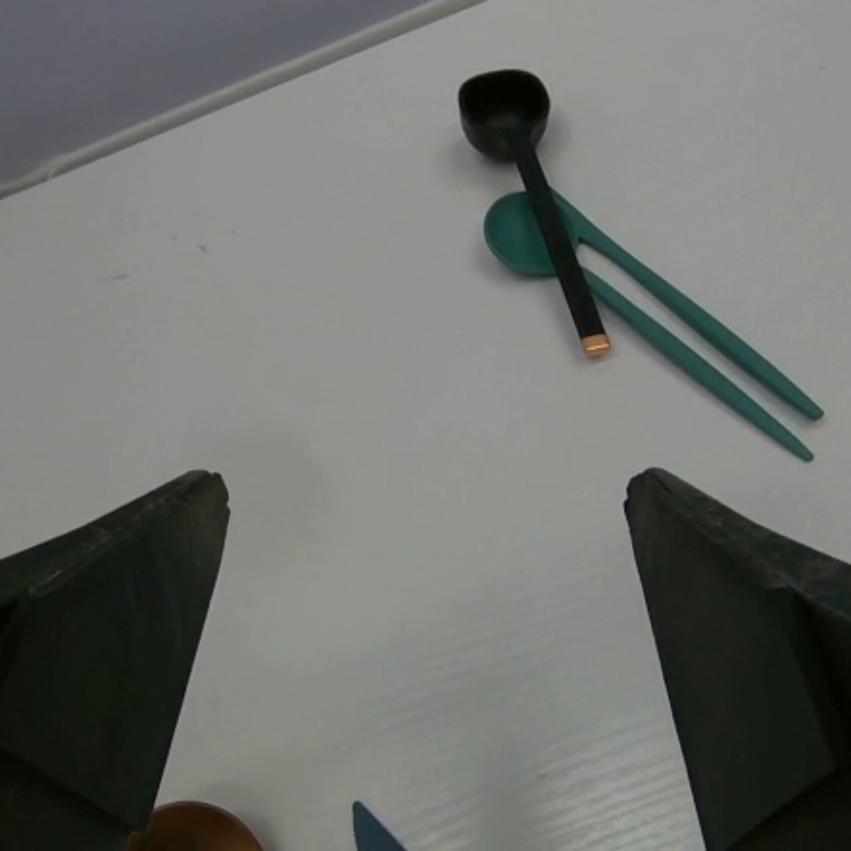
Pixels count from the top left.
The black spoon @ (x=510, y=118) lies ahead of the gripper tips, along the gripper axis, by 27.3 cm.
For the fingers to line up with the teal knife @ (x=707, y=367), the hand should shift 10.3 cm right.
Aligning the TCP with the teal spoon @ (x=529, y=237) requires a shift to the right.
For alignment with the black spoon @ (x=510, y=118), the direction of travel is right.
